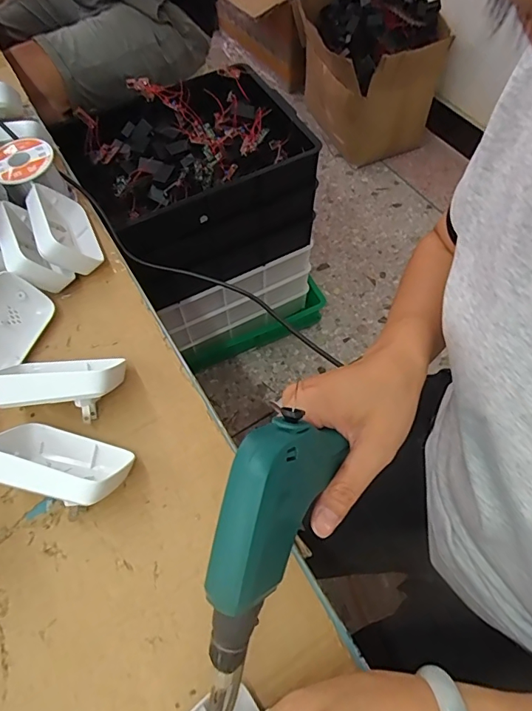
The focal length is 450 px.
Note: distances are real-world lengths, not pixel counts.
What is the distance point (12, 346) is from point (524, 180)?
41.3 cm

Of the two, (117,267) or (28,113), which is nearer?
(117,267)

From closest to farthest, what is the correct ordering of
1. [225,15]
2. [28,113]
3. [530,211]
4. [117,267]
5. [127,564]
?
[530,211]
[127,564]
[117,267]
[28,113]
[225,15]

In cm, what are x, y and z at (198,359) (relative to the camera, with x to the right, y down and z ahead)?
(-17.0, 1.0, 113.9)

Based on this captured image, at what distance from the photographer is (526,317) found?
0.249m

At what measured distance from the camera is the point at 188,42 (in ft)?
3.388

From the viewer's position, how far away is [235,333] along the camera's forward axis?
117.0cm

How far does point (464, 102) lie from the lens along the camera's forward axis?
1530mm

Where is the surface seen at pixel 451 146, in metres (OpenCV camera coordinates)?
(0.654, -0.738, 1.585)

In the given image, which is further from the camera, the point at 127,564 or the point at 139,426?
the point at 139,426

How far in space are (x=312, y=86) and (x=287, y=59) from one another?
0.516 ft

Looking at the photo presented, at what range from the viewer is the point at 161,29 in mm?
930

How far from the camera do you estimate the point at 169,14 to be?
3.140 feet

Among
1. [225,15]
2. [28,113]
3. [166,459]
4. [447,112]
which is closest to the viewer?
[166,459]

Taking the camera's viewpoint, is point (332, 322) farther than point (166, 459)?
Yes

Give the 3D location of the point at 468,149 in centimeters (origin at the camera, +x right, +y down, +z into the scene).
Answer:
(73.5, -74.8, 163.2)

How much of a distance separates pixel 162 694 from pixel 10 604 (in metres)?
0.120

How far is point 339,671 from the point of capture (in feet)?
0.952

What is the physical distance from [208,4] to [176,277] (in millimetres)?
715

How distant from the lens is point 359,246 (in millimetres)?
1416

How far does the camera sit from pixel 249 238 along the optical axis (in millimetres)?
932

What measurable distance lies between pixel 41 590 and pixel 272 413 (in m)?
0.874

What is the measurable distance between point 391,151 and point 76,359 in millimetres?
1495
